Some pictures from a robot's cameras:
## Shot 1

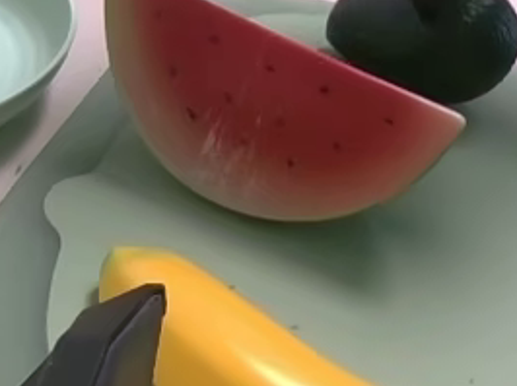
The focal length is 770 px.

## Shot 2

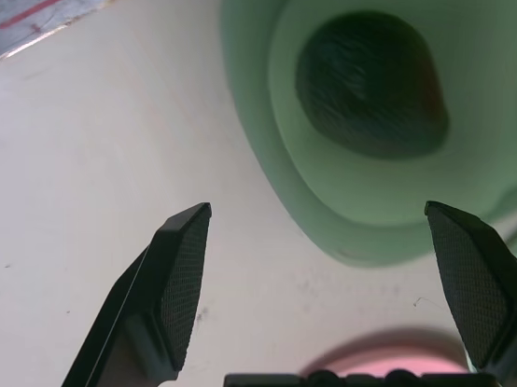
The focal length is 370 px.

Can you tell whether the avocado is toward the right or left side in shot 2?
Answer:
right
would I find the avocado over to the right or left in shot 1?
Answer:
right
